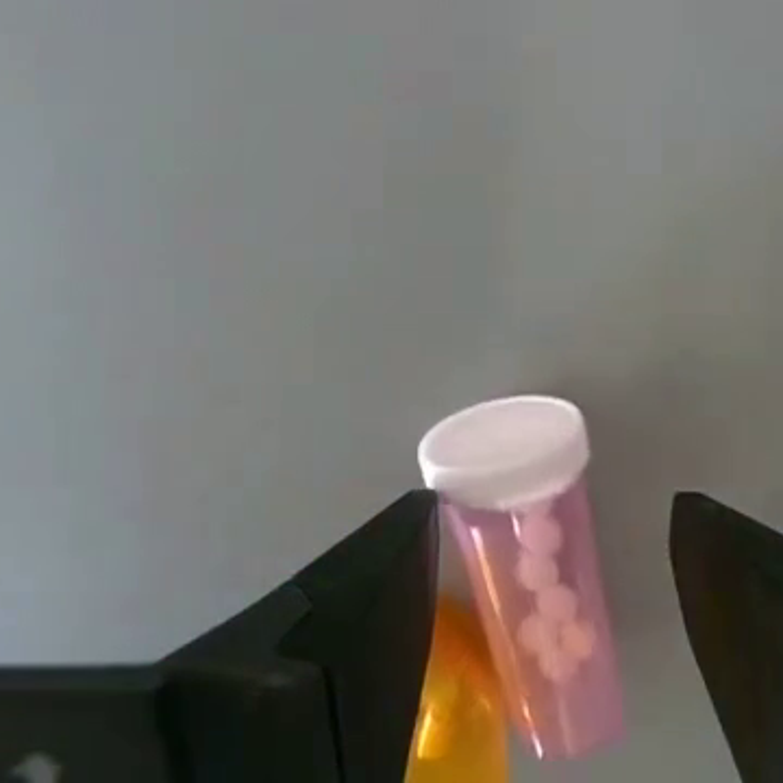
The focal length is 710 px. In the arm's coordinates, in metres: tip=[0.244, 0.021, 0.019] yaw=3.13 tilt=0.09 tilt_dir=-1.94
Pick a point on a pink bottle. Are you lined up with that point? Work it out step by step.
Pink bottle: at (503, 453)
Where the gripper would land: (555, 510)
Offset right in the image ~ -0.008 m
Offset up in the image ~ 0.009 m
Image right, in the arm's axes = (cos(yaw), sin(yaw)) = (cos(3.13), sin(3.13)) = (-1.000, 0.012)
Image up, in the arm's axes = (-sin(yaw), cos(yaw)) = (-0.012, -1.000)
Move = offset right * image right + offset up * image up = -0.008 * (-1.000, 0.012) + 0.009 * (-0.012, -1.000) = (0.008, -0.009) m
New position = tip + move = (0.244, 0.021) + (0.008, -0.009) = (0.252, 0.012) m
Length of the move = sqrt(0.008**2 + (-0.009)**2) = 0.012 m
Lined up (within 0.02 m)? 0.012 < 0.02, so yes
